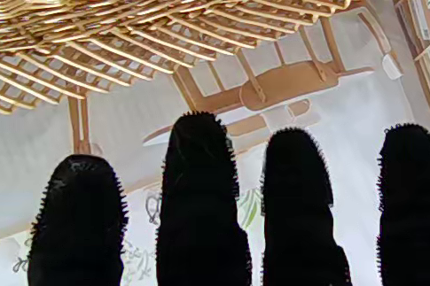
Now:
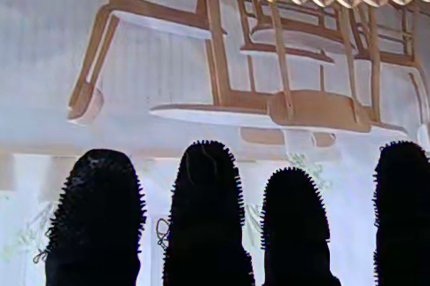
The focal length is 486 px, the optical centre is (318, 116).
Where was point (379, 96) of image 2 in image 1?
[337, 47]
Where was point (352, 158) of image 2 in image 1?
[329, 114]
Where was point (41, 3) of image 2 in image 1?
hidden
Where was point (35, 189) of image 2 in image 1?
hidden
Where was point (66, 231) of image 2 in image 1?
on the gripper
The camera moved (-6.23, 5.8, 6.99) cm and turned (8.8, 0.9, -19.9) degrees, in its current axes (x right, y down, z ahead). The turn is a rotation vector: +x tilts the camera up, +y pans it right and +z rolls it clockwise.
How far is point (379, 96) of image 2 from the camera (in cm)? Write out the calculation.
In image 1: (337, 47)
Lens distortion: small
Without the rotation = (337, 47) rotated by (-8.8, -0.9, 19.9) degrees = (339, 130)
Parallax in x = 339 − 379 = -40 px
Pixels from centre = 339 − 318 = 21 px
Depth = (focal length × move right − pixels from centre × move ahead) ÷ parallax = (486 × (-6.23) − 21 × 6.99) ÷ (-40) = (-3027.78 − 146.79) ÷ (-40) = -3174.57 ÷ (-40) = 79.4 cm
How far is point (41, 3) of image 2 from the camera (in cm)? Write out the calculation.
In image 1: hidden, so can't triangulate
Depth by eye ≈ 54.8 cm
